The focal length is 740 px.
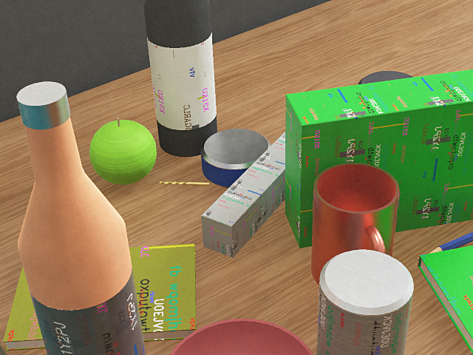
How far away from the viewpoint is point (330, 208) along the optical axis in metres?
0.673

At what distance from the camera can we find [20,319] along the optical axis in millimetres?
700

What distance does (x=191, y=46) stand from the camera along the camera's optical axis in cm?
84.8

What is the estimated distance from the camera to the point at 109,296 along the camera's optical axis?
0.525 metres

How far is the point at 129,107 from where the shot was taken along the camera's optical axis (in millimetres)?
1037

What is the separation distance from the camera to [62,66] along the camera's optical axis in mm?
1058

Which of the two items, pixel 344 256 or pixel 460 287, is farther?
pixel 460 287

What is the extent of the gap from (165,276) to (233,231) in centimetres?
8.3

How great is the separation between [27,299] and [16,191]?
20.1 centimetres

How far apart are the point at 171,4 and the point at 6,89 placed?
0.323m

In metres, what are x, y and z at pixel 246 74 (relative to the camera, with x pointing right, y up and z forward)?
(0.015, 0.153, 1.103)

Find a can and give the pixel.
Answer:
[230,154]

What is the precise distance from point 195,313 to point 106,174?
0.234m

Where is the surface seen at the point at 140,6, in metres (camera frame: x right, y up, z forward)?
(-0.142, 0.252, 1.093)

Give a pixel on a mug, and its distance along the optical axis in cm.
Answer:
[351, 225], 67.3 cm

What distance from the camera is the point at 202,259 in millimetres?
778

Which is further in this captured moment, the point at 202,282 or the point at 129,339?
the point at 202,282

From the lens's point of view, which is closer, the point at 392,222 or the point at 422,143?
the point at 392,222

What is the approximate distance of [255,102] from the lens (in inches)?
40.77
